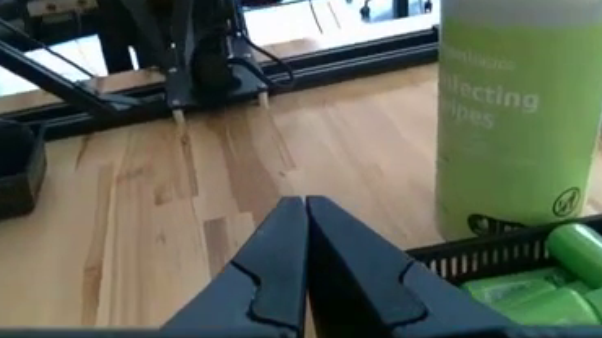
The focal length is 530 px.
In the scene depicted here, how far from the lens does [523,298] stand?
303 mm

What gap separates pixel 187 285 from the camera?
0.413 m

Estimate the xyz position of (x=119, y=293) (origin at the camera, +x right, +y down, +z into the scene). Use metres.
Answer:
(-0.142, 0.097, 0.410)

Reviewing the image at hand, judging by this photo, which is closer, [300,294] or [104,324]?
[300,294]

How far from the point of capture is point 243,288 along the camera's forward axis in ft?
0.222

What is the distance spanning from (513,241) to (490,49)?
0.124m

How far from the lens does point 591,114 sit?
1.088ft

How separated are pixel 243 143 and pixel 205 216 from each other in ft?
0.413

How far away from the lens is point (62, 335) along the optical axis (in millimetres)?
35

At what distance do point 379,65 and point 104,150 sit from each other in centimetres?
36.3

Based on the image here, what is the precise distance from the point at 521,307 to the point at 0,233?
0.443 meters

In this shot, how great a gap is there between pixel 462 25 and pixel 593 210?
0.225 meters

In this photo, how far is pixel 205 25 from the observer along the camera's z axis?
14.28 inches

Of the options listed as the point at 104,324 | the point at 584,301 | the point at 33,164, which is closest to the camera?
the point at 584,301

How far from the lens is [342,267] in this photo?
0.077 m

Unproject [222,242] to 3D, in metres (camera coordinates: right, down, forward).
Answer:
(-0.067, 0.062, 0.449)

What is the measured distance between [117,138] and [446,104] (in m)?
0.407

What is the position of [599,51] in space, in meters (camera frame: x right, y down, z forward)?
(0.168, -0.067, 0.306)

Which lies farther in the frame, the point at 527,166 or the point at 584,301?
the point at 527,166

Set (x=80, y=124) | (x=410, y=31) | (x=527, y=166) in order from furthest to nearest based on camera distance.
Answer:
1. (x=410, y=31)
2. (x=80, y=124)
3. (x=527, y=166)

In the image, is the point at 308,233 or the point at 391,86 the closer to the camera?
the point at 308,233

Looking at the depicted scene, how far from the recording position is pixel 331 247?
0.083 m

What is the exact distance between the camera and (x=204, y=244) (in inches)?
17.66
